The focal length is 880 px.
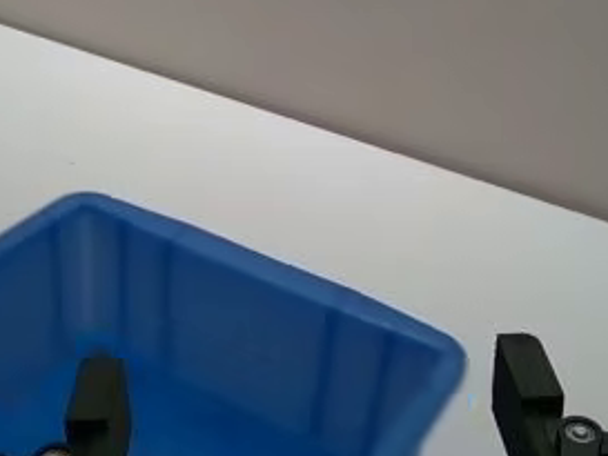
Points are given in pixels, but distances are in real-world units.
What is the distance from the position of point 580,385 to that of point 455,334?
0.199 feet

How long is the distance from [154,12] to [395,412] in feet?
1.313

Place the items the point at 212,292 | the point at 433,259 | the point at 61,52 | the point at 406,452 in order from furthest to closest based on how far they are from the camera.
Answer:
the point at 61,52 → the point at 433,259 → the point at 212,292 → the point at 406,452

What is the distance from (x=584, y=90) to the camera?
504 millimetres

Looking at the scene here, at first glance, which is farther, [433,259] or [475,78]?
[475,78]

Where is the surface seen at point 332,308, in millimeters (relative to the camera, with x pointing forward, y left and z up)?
(323, -10, -28)

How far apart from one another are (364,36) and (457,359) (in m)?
0.303

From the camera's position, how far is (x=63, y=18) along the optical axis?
26.27 inches

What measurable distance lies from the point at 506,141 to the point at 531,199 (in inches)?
1.52

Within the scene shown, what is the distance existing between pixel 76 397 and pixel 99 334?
0.766ft

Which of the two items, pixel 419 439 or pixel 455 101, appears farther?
pixel 455 101

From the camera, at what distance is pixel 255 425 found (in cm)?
36.3

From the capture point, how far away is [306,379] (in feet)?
1.124

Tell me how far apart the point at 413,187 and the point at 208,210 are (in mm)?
128

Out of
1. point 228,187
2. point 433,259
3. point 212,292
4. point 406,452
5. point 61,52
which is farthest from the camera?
point 61,52

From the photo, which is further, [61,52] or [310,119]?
[61,52]

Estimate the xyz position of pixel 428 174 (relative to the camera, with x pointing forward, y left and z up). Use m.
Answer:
(0.551, -0.078, 0.034)

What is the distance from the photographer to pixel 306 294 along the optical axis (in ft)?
1.073

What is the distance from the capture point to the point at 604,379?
0.414 m

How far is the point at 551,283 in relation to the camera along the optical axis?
471 millimetres

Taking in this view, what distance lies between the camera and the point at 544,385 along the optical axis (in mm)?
164

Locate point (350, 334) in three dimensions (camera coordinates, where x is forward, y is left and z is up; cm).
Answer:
(32.3, -1.7, -3.8)

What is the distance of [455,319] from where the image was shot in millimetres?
441
